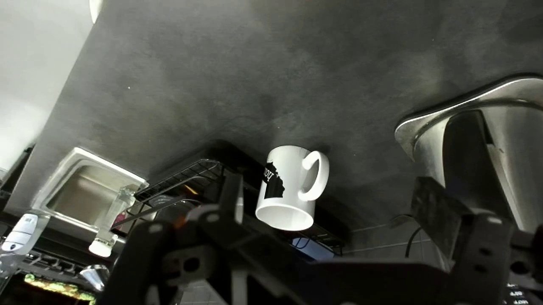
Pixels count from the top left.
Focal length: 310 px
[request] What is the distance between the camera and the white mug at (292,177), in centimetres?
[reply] Approximately 45.7 cm.
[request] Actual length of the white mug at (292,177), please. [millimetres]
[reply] I'd guess 133 mm.
